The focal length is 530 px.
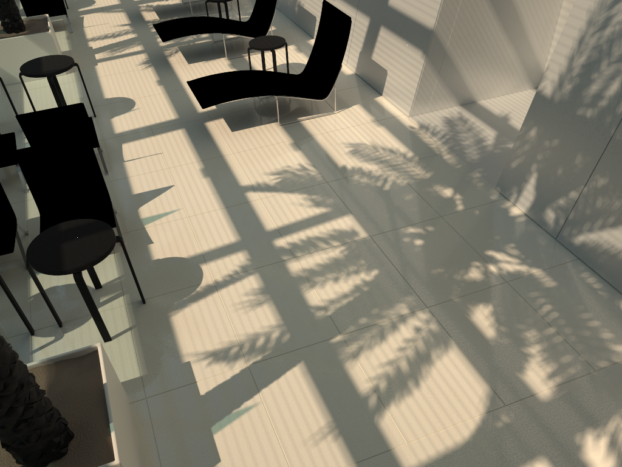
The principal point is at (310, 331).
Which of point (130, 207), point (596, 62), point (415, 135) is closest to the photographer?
point (596, 62)

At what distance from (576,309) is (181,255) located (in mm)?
3692

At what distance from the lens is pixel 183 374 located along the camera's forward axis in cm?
423

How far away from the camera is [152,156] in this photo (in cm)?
670

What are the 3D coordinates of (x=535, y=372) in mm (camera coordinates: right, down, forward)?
(1737, 311, 4097)

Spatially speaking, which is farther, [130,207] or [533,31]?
[533,31]

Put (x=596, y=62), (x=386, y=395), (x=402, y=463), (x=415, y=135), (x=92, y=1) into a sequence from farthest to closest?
1. (x=92, y=1)
2. (x=415, y=135)
3. (x=596, y=62)
4. (x=386, y=395)
5. (x=402, y=463)

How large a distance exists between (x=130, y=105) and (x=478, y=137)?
4969 millimetres

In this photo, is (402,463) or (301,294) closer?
(402,463)

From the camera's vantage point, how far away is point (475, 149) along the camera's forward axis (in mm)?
6474

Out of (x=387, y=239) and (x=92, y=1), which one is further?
(x=92, y=1)

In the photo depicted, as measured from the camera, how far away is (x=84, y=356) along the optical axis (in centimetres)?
361

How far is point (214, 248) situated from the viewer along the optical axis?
210 inches

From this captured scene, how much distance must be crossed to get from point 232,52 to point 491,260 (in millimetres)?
6538

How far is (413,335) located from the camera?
4.41 m

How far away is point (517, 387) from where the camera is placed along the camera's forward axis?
401cm

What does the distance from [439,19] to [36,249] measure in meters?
5.32

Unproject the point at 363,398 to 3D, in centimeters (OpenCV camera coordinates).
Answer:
(40, 50, 400)

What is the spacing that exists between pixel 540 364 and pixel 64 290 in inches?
168

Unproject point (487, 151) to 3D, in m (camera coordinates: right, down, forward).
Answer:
(2.15, -2.20, 6.44)

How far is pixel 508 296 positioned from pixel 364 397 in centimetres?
172

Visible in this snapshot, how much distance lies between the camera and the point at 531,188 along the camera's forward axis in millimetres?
5390

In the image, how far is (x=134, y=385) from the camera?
4176mm
